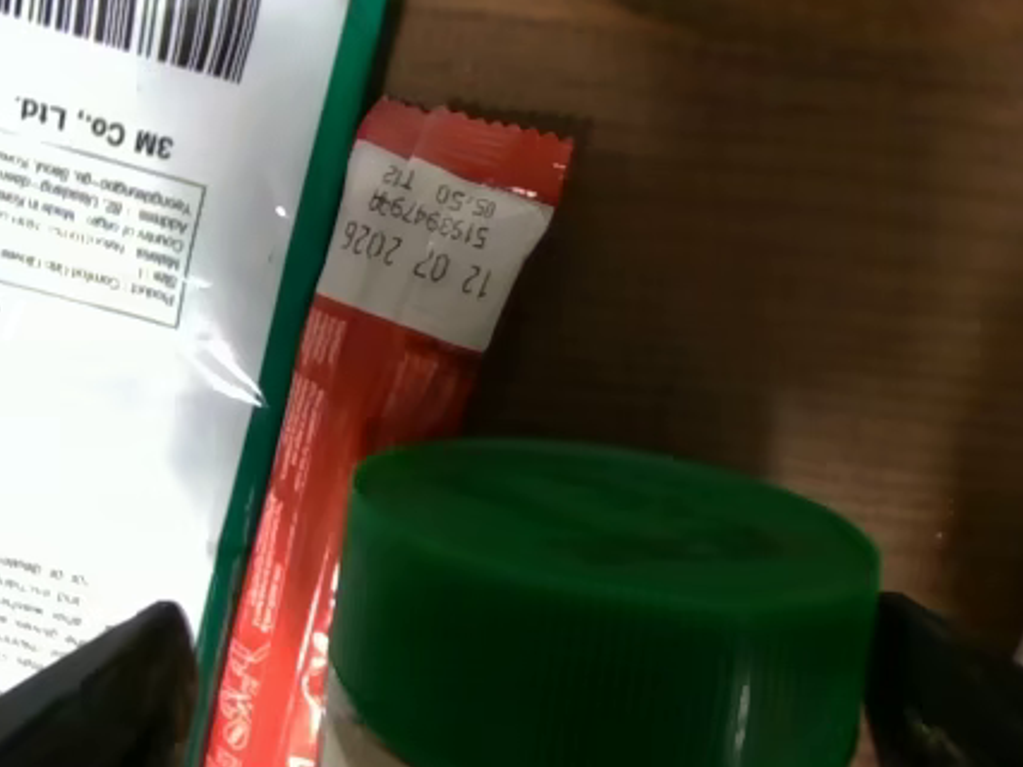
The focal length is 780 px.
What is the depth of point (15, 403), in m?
0.118
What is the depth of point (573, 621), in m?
0.070
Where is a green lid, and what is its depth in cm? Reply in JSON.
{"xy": [602, 614], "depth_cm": 6.9}
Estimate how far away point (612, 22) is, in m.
0.125
